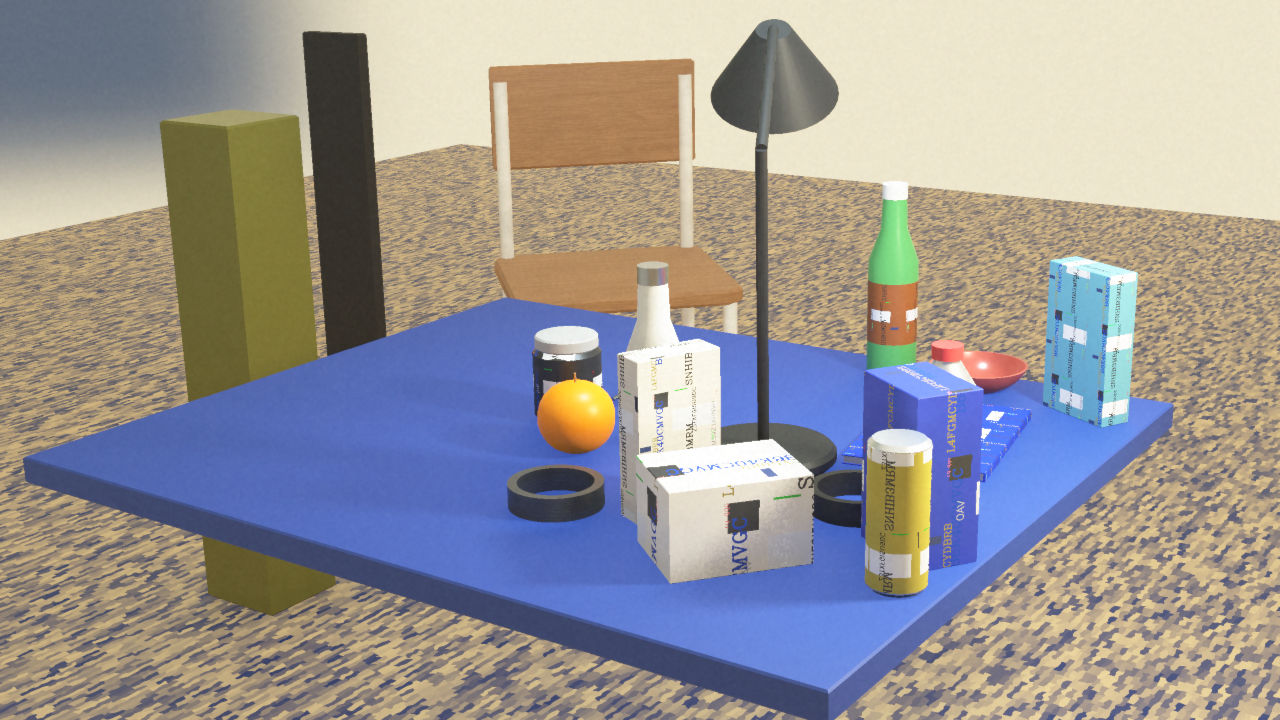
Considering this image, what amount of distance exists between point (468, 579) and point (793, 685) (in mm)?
331

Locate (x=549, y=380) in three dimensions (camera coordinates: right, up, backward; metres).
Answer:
(-0.100, -0.023, -1.798)

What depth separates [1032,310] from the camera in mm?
4663

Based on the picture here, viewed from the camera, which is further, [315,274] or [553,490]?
[315,274]

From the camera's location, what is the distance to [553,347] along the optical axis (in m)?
1.788

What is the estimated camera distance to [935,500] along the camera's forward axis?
1.397m

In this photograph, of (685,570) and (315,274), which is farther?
(315,274)

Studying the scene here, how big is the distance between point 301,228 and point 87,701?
827 mm

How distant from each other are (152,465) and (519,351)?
545mm

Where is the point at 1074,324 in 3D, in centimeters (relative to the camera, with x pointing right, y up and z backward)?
(47.6, 3.9, -178.3)

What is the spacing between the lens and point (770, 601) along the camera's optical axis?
1361 millimetres

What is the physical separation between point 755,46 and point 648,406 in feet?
1.742

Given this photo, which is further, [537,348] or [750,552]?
[537,348]

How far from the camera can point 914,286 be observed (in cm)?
194.3

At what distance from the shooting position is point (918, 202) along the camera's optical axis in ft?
20.502

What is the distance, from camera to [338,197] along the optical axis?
4.177 m

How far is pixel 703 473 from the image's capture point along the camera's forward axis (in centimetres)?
141.8
